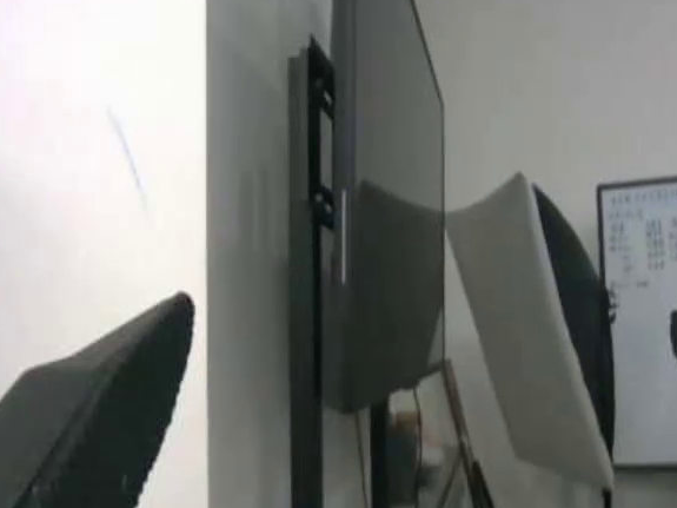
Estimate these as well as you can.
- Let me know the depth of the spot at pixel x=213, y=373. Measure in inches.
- Close to 31.7 inches.
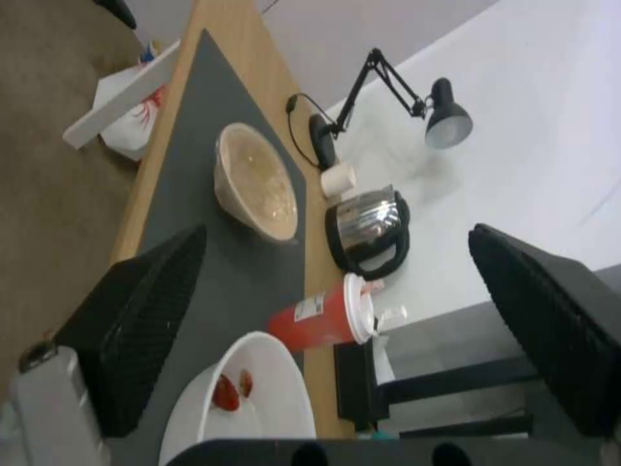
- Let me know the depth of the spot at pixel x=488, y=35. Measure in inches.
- Close to 43.4 inches.
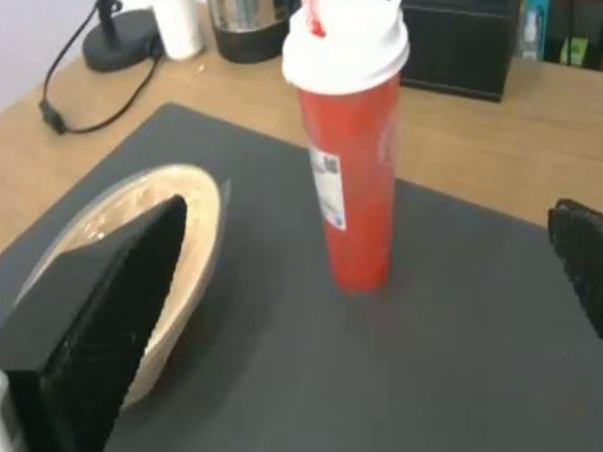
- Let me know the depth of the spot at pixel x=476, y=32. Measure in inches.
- Close to 20.3 inches.
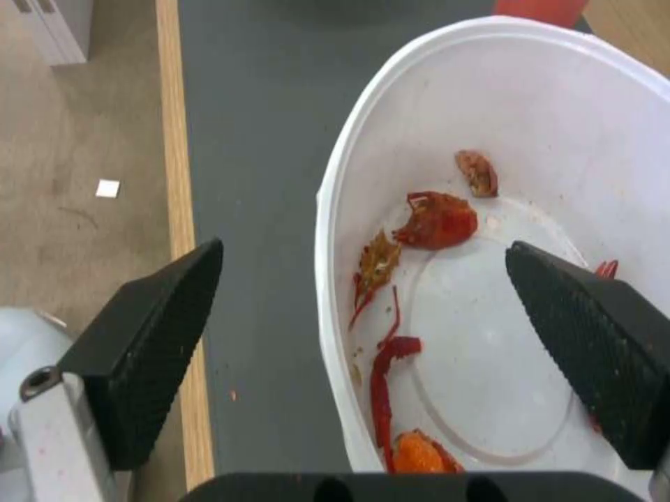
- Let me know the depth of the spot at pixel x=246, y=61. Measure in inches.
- Close to 11.2 inches.
